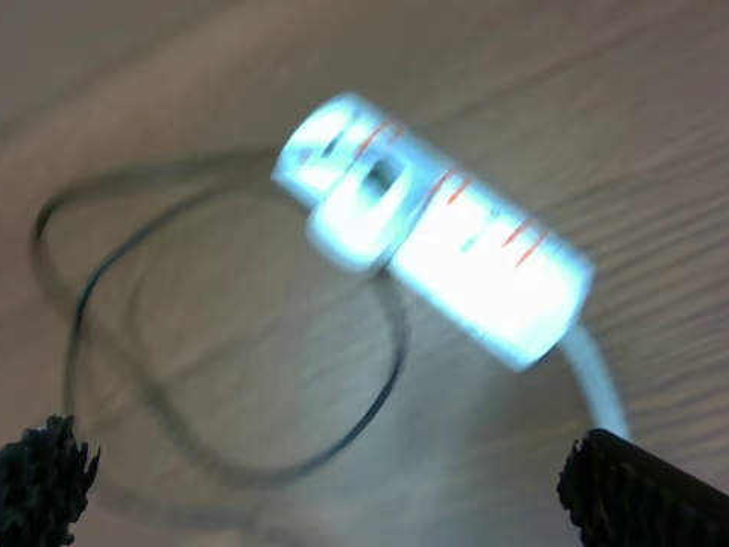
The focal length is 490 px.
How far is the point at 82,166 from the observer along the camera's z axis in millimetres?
400

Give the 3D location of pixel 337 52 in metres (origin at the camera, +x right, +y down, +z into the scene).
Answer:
(-0.020, -0.165, 0.365)

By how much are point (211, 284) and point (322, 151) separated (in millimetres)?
127

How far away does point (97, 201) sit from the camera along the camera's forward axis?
15.37 inches

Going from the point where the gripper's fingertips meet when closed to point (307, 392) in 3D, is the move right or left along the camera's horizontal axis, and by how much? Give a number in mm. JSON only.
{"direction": "left", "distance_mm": 33}

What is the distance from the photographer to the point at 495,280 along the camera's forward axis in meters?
0.29

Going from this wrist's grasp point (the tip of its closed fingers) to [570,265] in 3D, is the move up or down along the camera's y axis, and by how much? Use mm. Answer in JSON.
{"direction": "up", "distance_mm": 39}

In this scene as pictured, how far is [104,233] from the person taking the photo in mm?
384

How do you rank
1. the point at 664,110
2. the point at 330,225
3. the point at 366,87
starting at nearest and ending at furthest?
the point at 330,225, the point at 664,110, the point at 366,87

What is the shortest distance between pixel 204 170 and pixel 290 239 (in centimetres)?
9.3

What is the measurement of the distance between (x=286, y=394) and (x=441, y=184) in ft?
0.56

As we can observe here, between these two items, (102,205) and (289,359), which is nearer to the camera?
(289,359)

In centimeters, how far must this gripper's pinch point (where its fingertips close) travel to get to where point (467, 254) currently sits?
21.4

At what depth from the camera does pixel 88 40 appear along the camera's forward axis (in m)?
0.41

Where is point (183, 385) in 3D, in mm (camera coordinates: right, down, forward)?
(-131, 81, 350)

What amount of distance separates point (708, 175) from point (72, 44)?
1.639 ft

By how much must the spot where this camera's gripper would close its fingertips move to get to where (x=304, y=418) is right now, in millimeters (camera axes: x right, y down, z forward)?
(-35, 62, 233)

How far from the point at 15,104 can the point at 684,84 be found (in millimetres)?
522

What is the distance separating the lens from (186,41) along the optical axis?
39.6 cm

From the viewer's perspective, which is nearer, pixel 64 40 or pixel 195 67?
pixel 195 67

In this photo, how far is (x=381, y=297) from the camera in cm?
32.9

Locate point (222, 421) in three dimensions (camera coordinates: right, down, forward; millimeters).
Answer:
(-99, 103, 339)

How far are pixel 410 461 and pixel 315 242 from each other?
15.7 cm

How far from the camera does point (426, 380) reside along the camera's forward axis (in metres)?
0.32

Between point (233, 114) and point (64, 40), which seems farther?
point (64, 40)

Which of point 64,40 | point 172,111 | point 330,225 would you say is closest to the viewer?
point 330,225

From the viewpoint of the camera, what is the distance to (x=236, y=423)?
13.27 inches
